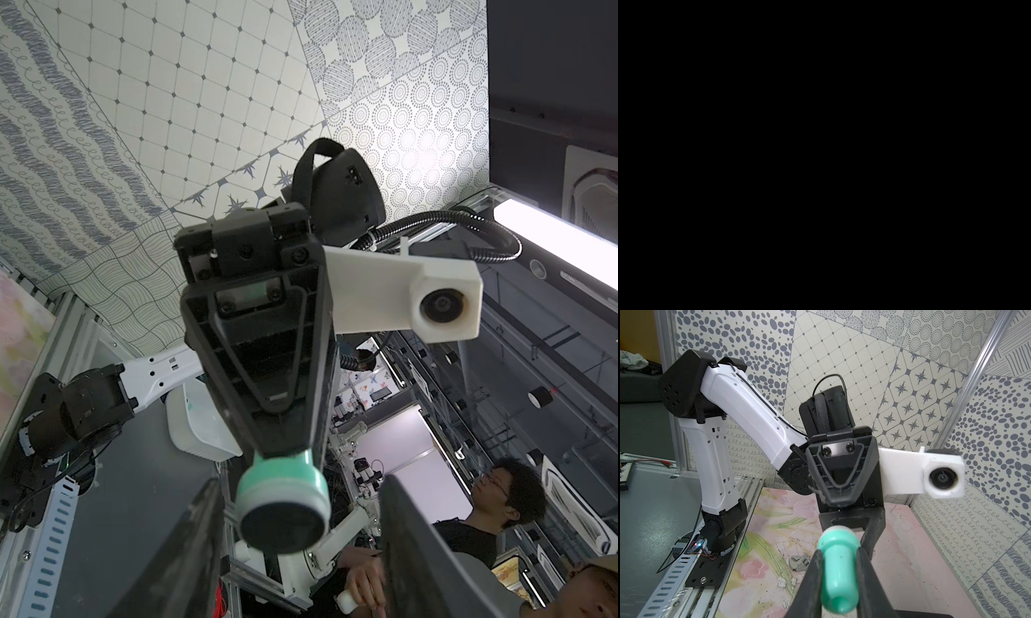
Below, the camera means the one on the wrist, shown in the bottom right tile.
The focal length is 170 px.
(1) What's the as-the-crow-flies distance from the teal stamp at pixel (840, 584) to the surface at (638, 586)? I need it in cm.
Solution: approx 54.5 cm
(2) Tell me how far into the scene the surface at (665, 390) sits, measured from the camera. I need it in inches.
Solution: Its depth is about 11.7 in.
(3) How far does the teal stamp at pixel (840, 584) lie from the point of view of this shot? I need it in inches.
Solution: Looks like 2.7 in.
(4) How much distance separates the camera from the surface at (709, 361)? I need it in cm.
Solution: 27.2 cm or so.
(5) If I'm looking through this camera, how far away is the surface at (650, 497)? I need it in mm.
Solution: 576 mm, roughly.
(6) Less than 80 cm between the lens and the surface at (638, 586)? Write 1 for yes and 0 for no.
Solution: 1
